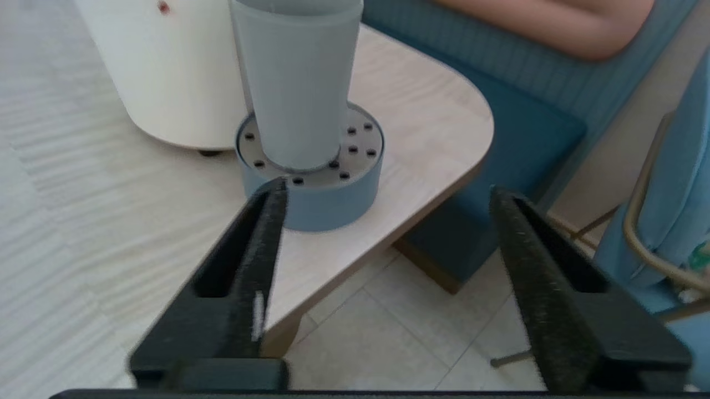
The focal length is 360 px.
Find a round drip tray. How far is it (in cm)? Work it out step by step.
Position in the image: (331, 190)
Opposite edges: (243, 178), (381, 162)
Size in the image = √((381 − 243)² + (178 − 162)²) = 139 px
Physical size ≈ 10.3 cm
Distance = focal length × physical size / size in the image = 360 × 10.3 / 139 = 26.7 cm
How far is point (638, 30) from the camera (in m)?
0.782
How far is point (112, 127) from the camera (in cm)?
35.0
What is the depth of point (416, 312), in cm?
100.2
